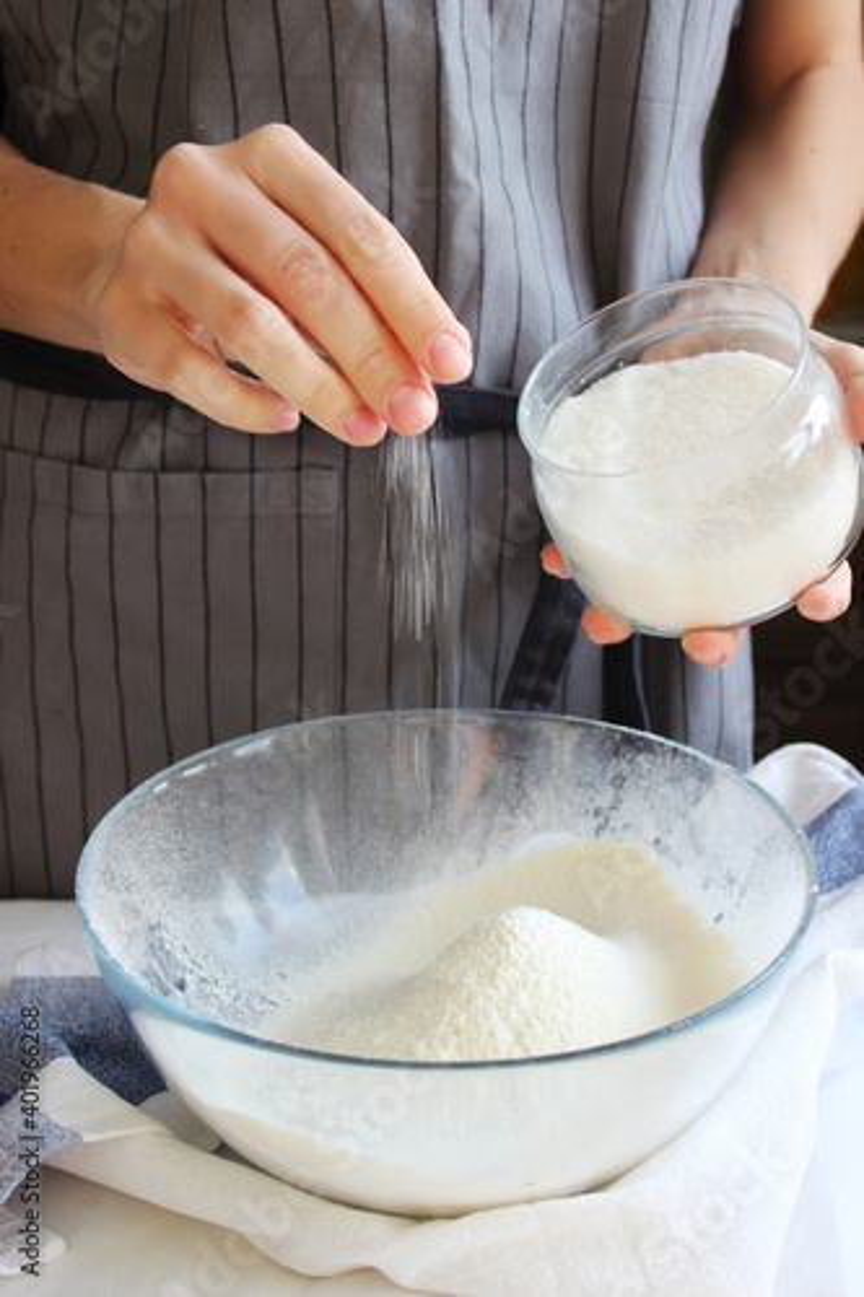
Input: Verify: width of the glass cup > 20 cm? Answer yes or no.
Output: no
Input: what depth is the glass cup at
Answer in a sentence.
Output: Seen from the camera, the glass cup lies at a depth of 72.5 cm.
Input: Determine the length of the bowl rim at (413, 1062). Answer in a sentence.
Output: Judging from the image, the bowl rim at (413, 1062) is about 22.4 cm long.
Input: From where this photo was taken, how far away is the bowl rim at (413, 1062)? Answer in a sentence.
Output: The estimated depth of the bowl rim at (413, 1062) from the camera is 66.5 cm.
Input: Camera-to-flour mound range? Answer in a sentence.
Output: The flour mound appears at a camera distance of 73.4 cm.
